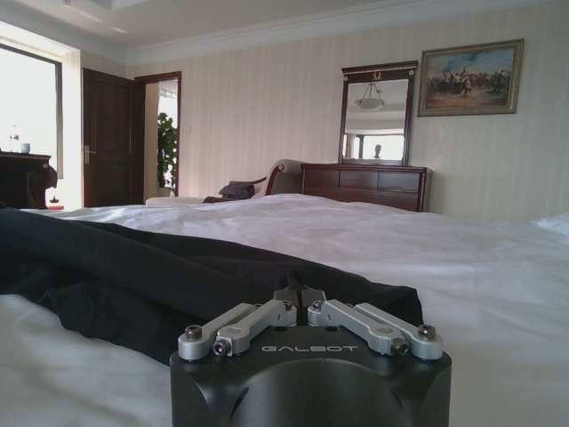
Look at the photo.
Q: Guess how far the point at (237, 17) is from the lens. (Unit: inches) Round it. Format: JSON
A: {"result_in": 152}
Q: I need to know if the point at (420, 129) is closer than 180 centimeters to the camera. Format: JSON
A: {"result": false}
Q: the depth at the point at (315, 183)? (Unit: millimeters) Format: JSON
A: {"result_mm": 3387}
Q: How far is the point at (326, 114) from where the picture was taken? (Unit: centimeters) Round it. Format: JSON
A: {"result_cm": 379}
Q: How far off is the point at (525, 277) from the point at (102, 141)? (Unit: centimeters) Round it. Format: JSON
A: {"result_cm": 527}
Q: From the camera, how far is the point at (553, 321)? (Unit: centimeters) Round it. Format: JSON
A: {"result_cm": 33}
